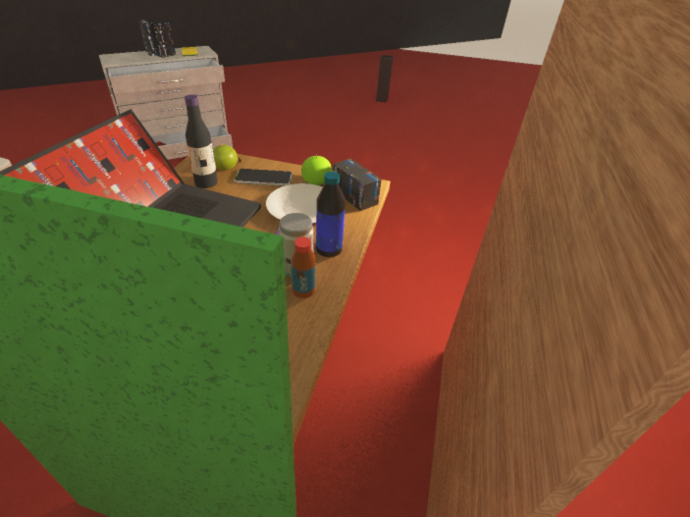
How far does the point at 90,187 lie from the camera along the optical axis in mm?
861

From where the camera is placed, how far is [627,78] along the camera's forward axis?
17.39 inches

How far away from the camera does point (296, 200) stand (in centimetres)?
105.1

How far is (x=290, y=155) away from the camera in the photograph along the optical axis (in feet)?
8.78

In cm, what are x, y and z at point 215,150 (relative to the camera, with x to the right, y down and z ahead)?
(-35.7, -29.7, 111.3)

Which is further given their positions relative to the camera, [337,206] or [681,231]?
[337,206]

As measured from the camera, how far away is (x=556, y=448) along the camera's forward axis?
1.395 ft

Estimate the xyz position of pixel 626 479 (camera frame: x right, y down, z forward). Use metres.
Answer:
(0.820, 0.643, 1.254)

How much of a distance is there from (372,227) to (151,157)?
0.57 metres

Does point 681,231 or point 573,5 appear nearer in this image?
point 681,231

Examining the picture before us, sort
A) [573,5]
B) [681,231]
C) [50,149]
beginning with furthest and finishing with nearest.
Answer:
[50,149], [573,5], [681,231]

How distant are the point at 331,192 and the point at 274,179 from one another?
1.203 ft

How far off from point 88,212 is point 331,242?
563mm

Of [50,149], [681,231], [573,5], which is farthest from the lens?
[50,149]

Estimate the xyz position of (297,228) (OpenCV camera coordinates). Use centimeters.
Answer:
(-8.9, -5.8, 76.7)

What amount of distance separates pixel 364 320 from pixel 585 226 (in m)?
1.23

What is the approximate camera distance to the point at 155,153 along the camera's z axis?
1.01 metres

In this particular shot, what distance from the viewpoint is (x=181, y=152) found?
2.50 m

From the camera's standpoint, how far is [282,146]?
276.5 cm

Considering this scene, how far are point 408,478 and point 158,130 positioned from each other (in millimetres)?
2376

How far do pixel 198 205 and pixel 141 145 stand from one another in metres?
0.20

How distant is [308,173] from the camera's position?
1071mm
